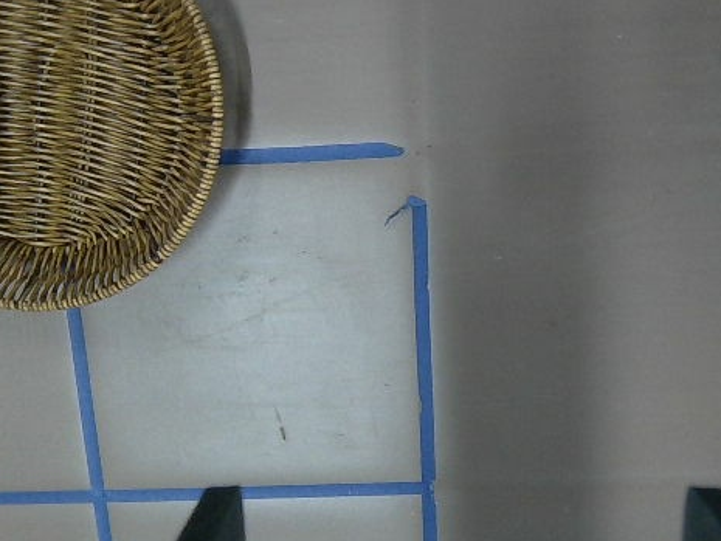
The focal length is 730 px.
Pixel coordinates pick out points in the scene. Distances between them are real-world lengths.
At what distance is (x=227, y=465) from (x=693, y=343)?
333mm

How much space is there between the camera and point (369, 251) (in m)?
0.476

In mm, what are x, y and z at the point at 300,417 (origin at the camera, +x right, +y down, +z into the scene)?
(-42, 103, 507)

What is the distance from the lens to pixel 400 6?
0.438 meters

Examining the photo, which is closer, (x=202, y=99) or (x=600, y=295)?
(x=202, y=99)

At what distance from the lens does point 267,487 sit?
52.2 centimetres

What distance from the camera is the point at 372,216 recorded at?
1.543 ft

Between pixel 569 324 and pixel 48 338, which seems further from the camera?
pixel 48 338

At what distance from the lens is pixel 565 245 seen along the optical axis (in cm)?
46.5

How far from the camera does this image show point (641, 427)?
0.489m

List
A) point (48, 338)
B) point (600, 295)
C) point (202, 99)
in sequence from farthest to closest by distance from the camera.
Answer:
point (48, 338), point (600, 295), point (202, 99)

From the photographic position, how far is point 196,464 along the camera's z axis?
1.710ft

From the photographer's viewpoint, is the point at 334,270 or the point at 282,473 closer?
the point at 334,270

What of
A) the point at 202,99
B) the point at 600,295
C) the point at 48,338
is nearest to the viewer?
the point at 202,99

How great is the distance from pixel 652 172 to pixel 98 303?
1.226 ft

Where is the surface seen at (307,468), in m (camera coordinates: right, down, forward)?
(-0.037, 0.141, 0.516)

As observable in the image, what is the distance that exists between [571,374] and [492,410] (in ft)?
0.194

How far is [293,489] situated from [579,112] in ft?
1.060

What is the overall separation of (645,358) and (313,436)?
0.234 m

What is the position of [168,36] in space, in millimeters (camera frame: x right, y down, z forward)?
(-116, -142, 444)

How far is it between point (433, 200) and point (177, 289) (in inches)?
7.12

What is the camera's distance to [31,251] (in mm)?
486

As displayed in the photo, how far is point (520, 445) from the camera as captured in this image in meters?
0.499
